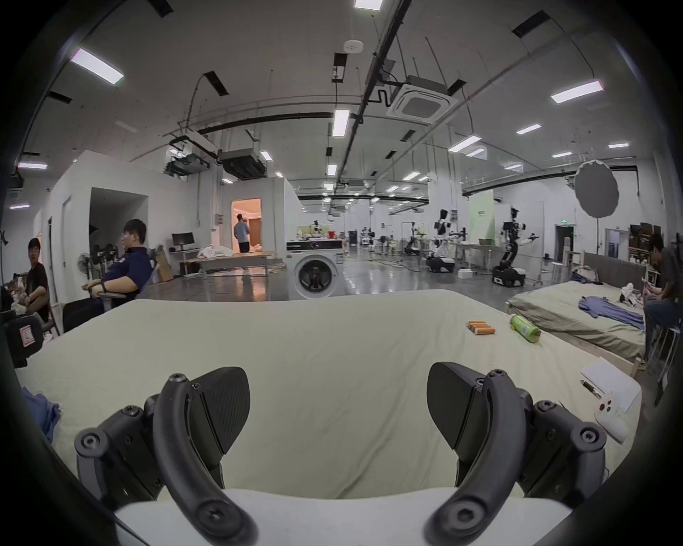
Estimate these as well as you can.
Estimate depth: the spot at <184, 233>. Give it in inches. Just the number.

186.2

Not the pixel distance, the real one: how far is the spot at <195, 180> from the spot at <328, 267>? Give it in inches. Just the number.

255.3

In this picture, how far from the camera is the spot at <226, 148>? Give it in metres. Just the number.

5.369

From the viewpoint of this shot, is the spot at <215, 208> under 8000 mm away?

Yes.

